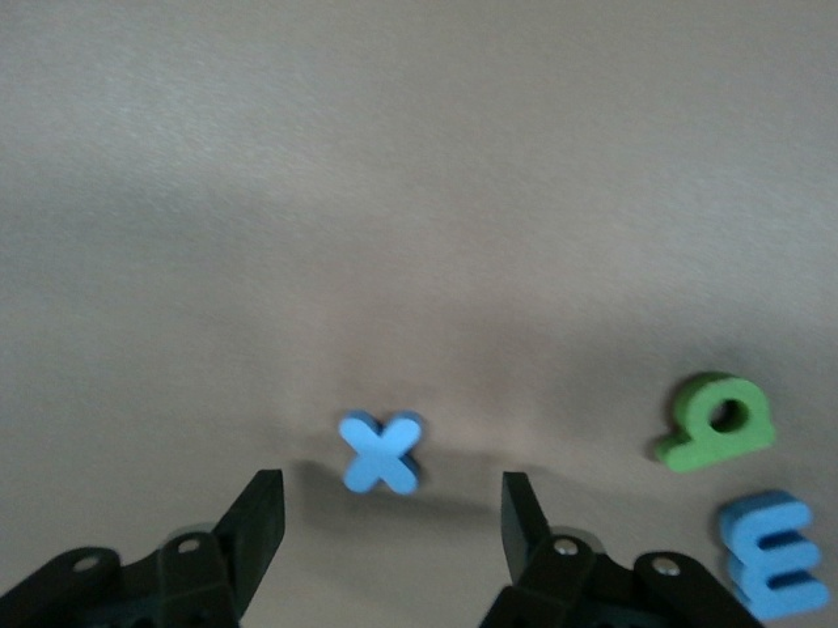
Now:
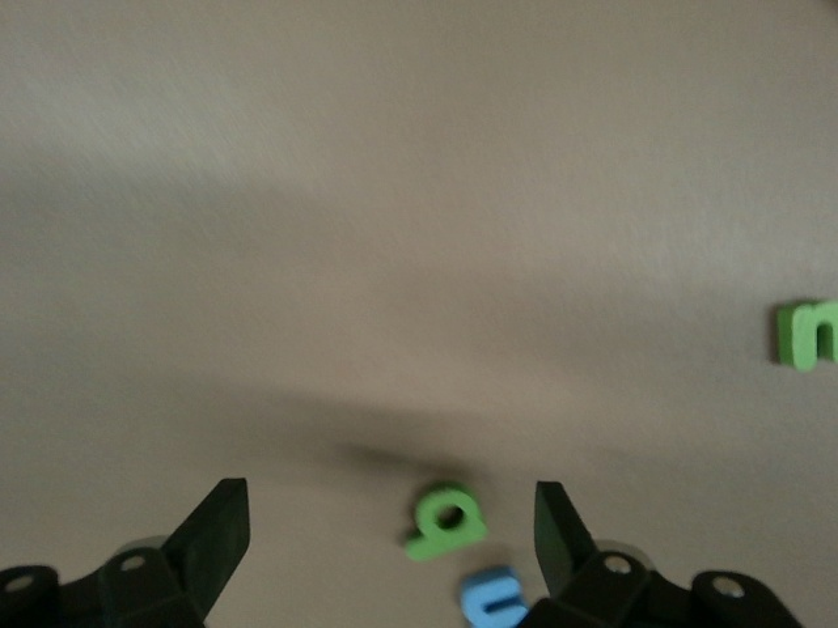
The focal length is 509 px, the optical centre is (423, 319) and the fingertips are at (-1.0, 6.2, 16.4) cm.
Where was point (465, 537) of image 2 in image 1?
[746, 442]
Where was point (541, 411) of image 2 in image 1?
out of view
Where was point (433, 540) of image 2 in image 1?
[703, 446]
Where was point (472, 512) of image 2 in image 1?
[758, 408]
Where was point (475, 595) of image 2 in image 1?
[750, 524]
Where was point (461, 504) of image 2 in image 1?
[745, 397]
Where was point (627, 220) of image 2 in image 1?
out of view
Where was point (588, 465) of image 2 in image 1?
out of view
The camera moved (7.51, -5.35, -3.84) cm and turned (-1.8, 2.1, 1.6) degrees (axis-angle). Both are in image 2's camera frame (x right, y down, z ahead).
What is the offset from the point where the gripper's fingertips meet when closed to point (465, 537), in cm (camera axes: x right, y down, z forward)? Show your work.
Same point in image 1: (746, 442)
Lens distortion: small
With the camera's turn undone = (746, 442) rotated by (1.8, -2.1, -1.6) degrees = (721, 414)
Disparity in x = 721 - 465 = 256 px
Pixels from centre = 721 - 423 = 298 px
Depth = (focal length × move right - pixels from centre × move ahead) / disparity = (509 × 7.51 - 298 × (-3.84)) / 256 = (3822.59 - (-1144.32)) / 256 = 4966.91 / 256 = 19.4 cm
Right of the camera = (x - centre x) × depth / focal length = (465 - 423) × 19.4 / 509 = 1.6 cm
Down from the camera = (y - centre y) × depth / focal length = (537 - 319) × 19.4 / 509 = 8.3 cm
From the fingertips = (right, down, depth) - fingertips = (1.6, 8.3, 19.4) - (-1.0, 6.2, 16.4) = (2.6, 2.1, 3.0) cm
Between the fingers? no
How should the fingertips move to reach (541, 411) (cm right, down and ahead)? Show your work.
Same point in image 1: out of view, so can't triangulate
Depth by eye ≈ 19.1 cm
Right of the camera = (x - centre x) × depth / focal length = (541 - 423) × 19.1 / 509 = 4.4 cm
Down from the camera = (y - centre y) × depth / focal length = (411 - 319) × 19.1 / 509 = 3.5 cm
From the fingertips = (right, down, depth) - fingertips = (4.4, 3.5, 19.1) - (-1.0, 6.2, 16.4) = (5.4, -2.7, 2.7) cm
Between the fingers? no
